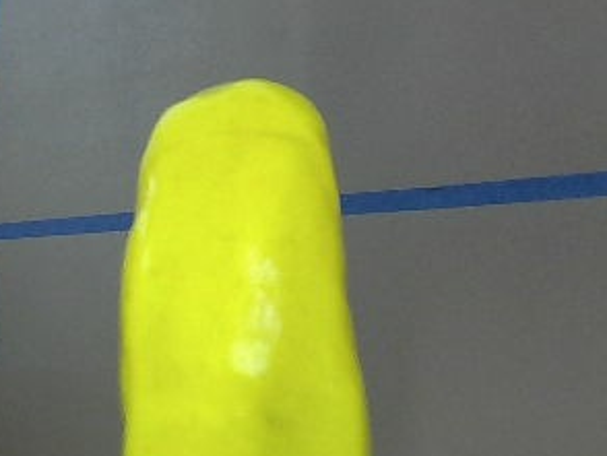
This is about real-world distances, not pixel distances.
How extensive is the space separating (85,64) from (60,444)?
21.9 centimetres

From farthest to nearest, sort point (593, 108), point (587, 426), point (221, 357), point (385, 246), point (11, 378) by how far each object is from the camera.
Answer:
point (11, 378) > point (385, 246) > point (593, 108) > point (587, 426) > point (221, 357)

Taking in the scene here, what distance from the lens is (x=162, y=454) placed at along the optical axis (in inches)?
4.98

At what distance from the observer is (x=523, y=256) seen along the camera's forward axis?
0.397 metres

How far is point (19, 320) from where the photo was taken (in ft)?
1.755

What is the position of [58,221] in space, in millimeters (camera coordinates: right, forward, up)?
(-140, 536, 4)

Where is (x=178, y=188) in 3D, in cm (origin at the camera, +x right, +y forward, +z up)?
(-1.9, 14.1, 0.6)

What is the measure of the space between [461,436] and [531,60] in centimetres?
15.8

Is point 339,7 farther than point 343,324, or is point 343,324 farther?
point 339,7

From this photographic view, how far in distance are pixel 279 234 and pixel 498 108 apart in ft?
0.984

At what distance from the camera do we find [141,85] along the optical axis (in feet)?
1.722

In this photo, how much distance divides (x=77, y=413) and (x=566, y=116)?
28.4 centimetres

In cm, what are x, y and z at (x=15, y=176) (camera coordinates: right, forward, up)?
(-17.4, 56.2, 3.2)

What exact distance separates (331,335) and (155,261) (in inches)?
1.07

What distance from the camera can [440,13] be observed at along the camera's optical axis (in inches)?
17.34

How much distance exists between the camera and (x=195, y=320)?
5.09 inches

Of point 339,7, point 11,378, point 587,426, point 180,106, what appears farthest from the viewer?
point 11,378

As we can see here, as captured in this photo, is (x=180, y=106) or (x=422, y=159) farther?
(x=422, y=159)

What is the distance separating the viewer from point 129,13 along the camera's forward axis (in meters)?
0.541

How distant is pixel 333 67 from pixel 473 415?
177 millimetres

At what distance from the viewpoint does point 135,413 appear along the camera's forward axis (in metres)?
0.131

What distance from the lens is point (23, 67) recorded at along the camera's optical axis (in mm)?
578

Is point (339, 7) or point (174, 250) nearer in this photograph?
point (174, 250)
